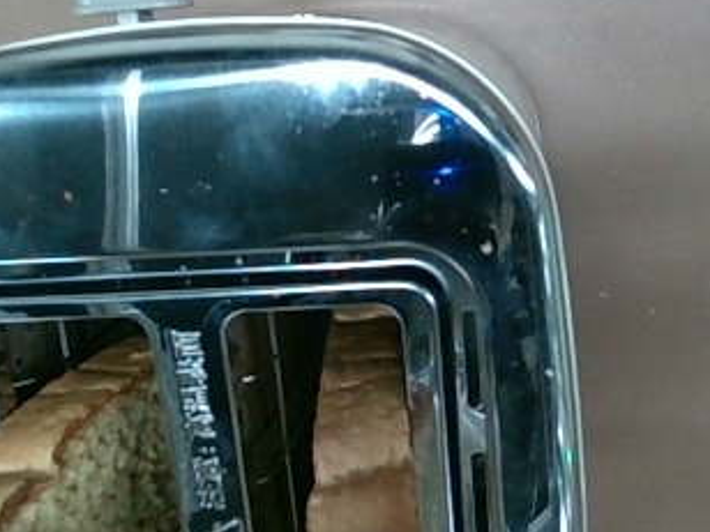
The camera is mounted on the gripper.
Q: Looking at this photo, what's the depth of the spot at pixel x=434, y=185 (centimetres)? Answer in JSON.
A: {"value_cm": 16.6}
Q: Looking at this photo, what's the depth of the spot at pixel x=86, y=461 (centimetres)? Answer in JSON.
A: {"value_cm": 19.5}
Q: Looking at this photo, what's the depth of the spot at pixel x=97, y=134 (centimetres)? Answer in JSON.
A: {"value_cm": 17.5}
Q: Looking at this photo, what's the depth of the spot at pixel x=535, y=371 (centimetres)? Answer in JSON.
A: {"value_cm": 17.8}
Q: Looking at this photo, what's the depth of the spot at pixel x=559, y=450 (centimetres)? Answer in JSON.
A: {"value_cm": 18.5}
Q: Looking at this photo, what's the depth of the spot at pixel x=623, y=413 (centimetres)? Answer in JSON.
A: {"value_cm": 36.4}
